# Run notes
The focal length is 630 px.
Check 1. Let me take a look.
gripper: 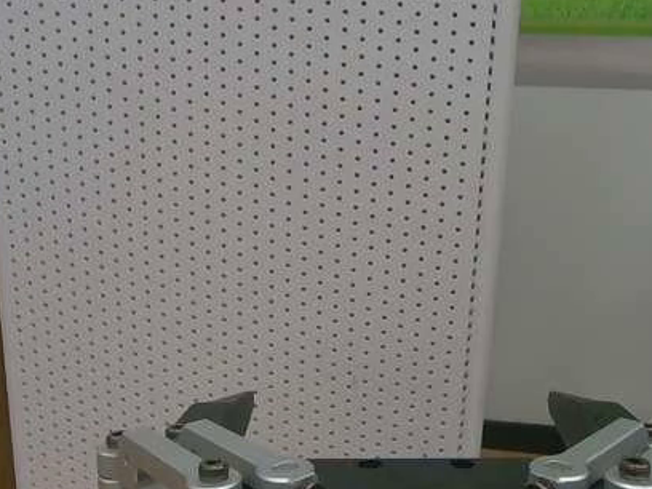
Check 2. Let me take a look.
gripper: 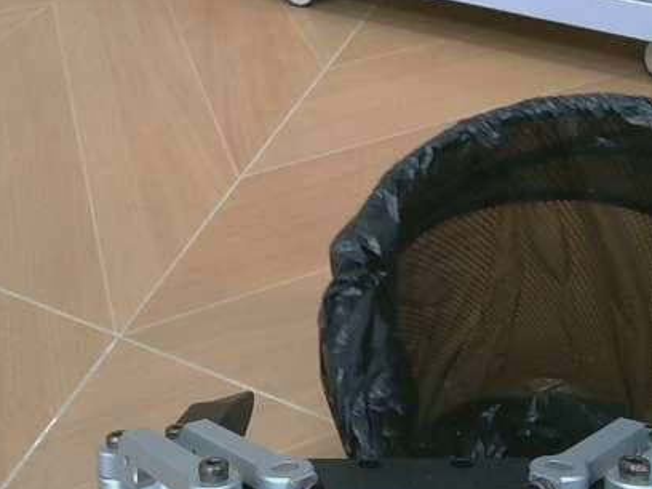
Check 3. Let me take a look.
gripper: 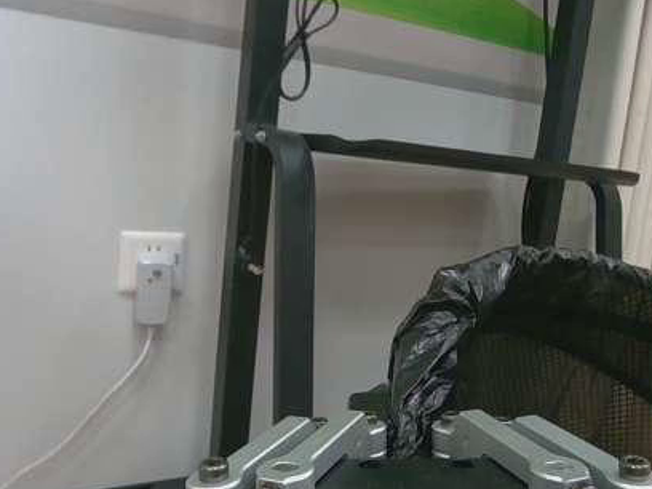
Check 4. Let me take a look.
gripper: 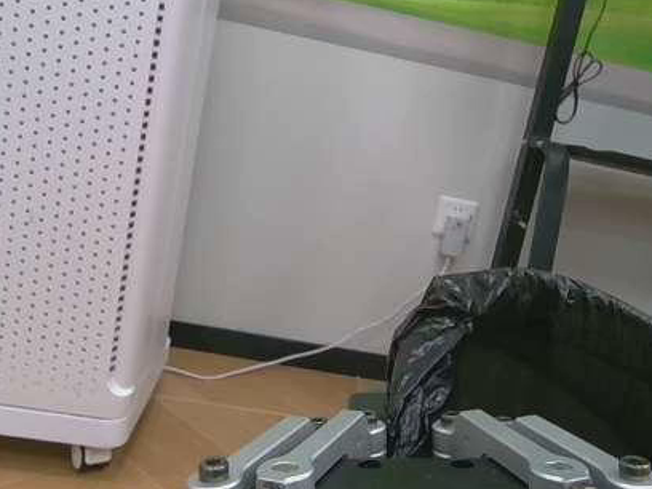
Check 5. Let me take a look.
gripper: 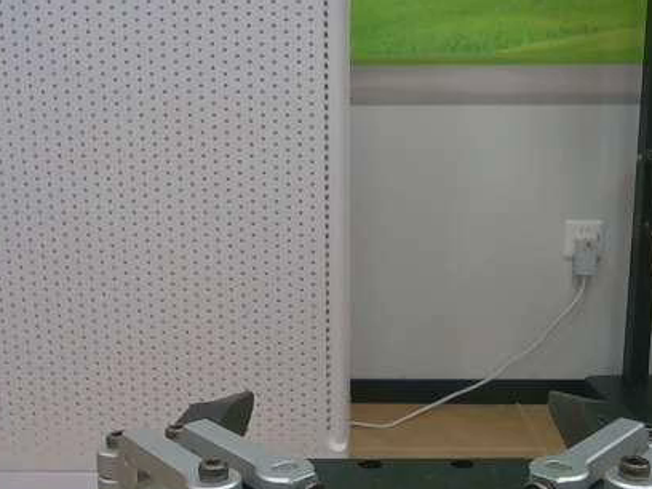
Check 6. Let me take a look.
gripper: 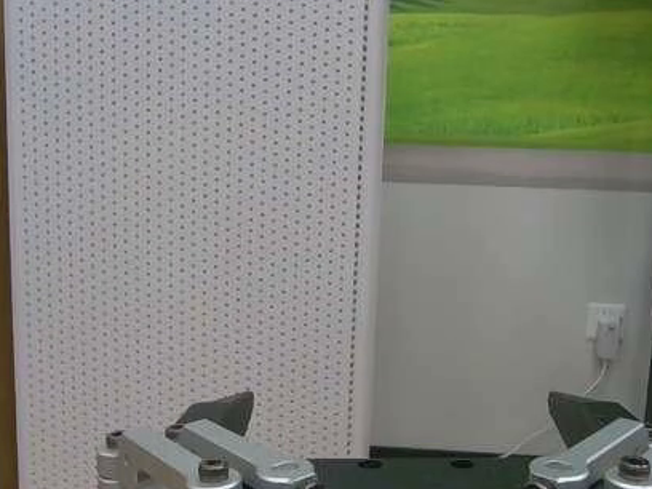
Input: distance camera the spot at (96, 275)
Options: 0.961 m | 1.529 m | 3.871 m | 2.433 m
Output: 0.961 m
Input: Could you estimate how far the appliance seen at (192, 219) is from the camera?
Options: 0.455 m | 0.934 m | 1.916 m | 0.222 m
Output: 0.934 m
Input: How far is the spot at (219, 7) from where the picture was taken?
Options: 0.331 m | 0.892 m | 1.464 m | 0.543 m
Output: 0.892 m
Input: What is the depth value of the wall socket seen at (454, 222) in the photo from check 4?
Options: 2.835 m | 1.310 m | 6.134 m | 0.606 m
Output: 1.310 m
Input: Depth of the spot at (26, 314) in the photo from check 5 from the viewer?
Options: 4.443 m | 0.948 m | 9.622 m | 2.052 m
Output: 0.948 m
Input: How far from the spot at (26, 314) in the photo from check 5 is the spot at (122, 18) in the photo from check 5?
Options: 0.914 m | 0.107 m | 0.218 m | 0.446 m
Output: 0.446 m
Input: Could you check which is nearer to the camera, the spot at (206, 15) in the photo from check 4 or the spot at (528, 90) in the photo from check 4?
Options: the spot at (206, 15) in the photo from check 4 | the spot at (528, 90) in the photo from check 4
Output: the spot at (206, 15) in the photo from check 4
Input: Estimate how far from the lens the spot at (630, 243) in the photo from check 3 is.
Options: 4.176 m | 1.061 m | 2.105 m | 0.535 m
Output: 1.061 m
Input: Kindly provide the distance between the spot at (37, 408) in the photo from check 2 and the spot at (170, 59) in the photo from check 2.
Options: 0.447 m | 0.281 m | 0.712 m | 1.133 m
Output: 0.447 m
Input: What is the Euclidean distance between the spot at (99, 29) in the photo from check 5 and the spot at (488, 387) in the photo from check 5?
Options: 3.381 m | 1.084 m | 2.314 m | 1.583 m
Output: 1.084 m
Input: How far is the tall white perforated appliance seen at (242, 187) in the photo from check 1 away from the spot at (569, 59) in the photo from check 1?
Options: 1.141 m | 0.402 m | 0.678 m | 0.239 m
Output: 0.678 m
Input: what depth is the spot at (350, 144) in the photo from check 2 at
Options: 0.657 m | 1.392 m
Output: 0.657 m
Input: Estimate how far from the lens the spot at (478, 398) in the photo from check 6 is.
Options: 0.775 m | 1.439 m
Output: 1.439 m
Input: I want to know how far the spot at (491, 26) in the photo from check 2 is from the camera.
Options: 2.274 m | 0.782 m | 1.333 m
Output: 0.782 m
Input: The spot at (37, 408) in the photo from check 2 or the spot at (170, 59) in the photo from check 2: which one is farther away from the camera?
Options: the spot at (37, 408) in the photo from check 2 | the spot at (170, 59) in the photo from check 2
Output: the spot at (170, 59) in the photo from check 2
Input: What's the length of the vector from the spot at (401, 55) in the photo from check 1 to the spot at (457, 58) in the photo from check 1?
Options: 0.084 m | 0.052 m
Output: 0.052 m
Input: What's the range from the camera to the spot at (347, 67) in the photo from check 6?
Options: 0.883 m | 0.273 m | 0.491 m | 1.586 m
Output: 0.883 m
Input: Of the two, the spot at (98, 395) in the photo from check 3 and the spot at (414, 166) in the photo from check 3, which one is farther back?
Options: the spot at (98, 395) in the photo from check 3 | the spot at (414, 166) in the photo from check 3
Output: the spot at (414, 166) in the photo from check 3
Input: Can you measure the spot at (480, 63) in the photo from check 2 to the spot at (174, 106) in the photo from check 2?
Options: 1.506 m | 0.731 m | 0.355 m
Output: 0.355 m
